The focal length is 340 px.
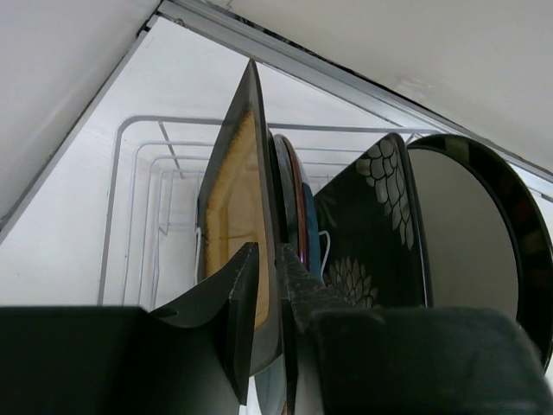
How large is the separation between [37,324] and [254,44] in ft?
1.560

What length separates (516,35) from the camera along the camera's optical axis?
32.1 centimetres

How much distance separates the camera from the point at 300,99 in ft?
1.424

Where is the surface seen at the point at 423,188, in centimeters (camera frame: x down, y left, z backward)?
(-1.7, -10.6, -24.6)

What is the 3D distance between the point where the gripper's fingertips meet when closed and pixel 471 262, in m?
0.140

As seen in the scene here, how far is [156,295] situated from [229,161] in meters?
0.187

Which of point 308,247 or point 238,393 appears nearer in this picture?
point 238,393

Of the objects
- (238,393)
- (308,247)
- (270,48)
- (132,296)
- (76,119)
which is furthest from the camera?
(270,48)

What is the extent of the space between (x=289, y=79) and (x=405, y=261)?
31.3 centimetres

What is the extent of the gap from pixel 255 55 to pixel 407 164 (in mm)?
319

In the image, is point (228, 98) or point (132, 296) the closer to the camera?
point (132, 296)

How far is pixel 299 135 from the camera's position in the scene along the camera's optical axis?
1.383 ft

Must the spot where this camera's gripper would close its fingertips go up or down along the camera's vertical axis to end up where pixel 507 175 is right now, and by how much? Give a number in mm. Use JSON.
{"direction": "up", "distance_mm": 38}

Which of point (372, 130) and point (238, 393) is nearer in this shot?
point (238, 393)

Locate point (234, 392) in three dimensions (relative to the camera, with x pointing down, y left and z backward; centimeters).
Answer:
(4.5, 1.1, -8.4)

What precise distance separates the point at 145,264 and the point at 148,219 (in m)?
0.051

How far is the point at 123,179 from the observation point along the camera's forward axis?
38.5 centimetres

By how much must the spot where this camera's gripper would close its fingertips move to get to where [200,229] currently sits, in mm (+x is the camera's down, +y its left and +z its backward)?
(1, 75, -202)

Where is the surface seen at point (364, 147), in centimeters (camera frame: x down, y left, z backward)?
(-8.3, -10.8, -42.9)

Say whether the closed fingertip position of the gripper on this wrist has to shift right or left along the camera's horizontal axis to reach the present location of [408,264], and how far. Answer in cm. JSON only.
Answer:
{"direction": "right", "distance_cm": 8.5}

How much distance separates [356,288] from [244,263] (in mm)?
187

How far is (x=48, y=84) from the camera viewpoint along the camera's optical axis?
0.362 meters

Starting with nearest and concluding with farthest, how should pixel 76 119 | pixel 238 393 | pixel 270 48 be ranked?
pixel 238 393, pixel 76 119, pixel 270 48

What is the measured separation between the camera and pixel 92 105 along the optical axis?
0.408 m

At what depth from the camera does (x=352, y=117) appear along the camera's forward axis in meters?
0.438

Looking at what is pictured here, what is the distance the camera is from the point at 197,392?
0.059 metres

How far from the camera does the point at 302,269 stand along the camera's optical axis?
0.109 meters
